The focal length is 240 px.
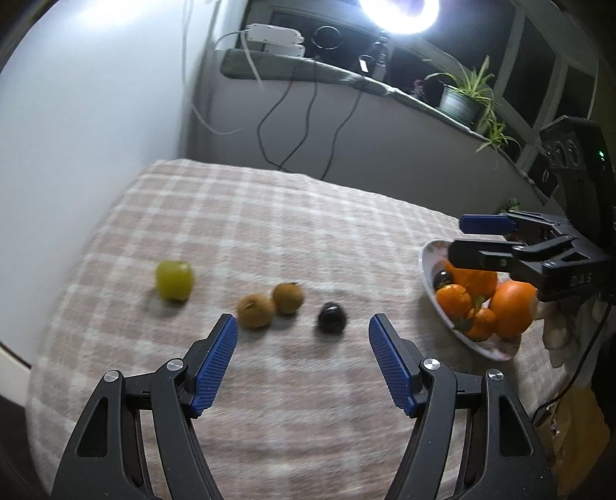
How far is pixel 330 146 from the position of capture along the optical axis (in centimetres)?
58.5

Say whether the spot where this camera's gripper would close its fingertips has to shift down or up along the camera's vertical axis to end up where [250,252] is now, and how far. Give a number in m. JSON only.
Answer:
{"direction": "up", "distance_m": 0.037}

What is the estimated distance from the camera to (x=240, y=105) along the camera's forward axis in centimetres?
48.5

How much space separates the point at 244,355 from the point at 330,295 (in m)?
0.097

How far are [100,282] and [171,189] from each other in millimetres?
158

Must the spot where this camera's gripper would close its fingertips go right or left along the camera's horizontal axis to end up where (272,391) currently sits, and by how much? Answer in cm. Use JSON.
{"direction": "left", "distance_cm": 2.1}

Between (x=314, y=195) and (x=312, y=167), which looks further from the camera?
(x=312, y=167)

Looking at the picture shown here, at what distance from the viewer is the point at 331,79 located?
1.481ft

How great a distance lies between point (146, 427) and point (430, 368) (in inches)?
6.34

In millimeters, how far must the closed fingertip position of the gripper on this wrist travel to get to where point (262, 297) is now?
51

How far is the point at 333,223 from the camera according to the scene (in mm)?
294

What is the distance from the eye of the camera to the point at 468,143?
1.877 feet

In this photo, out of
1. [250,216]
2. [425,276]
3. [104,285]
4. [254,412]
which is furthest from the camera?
[250,216]

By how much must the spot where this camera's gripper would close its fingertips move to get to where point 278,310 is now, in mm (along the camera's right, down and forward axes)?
(-19, 10, 55)

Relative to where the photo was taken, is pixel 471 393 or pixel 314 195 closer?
pixel 471 393

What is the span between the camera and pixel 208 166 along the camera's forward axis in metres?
0.320

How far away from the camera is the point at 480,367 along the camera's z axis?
182 mm

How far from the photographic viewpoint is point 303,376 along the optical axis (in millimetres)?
154

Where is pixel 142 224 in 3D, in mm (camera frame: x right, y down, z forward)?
(-175, -34, 213)

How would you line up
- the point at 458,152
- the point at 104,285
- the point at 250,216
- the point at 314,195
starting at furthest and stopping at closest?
1. the point at 458,152
2. the point at 314,195
3. the point at 250,216
4. the point at 104,285

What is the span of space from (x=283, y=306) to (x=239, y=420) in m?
0.093

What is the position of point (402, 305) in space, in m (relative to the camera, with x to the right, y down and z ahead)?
(0.103, 0.052, 0.225)

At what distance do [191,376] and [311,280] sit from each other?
0.162 metres

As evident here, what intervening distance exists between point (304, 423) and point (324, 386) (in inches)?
1.25

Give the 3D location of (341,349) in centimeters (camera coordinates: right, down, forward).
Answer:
(3.0, 7.5, 17.5)

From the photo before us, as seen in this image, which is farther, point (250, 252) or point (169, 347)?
point (250, 252)

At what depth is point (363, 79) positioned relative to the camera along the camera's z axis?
0.457 metres
